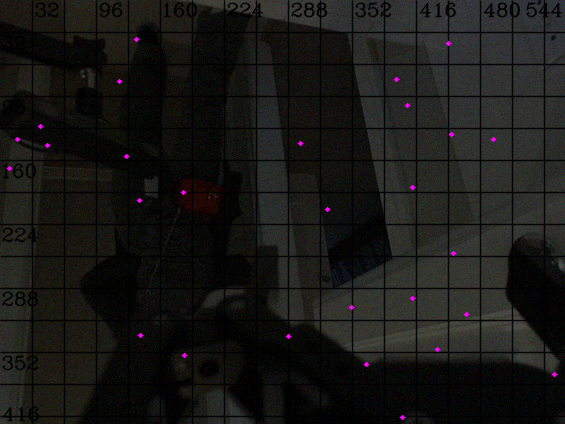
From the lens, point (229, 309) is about 0.11 m away.
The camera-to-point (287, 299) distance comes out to 1.71 m.
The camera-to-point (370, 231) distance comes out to 4.88 m.
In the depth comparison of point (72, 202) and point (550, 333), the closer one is point (550, 333).
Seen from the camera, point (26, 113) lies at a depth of 0.40 m.
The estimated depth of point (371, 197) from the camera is 4.38 m.
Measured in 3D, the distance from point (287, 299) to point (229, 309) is 1.63 m.
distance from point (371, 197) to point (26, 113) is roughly 4.15 m
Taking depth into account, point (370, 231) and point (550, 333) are 4.84 m apart.
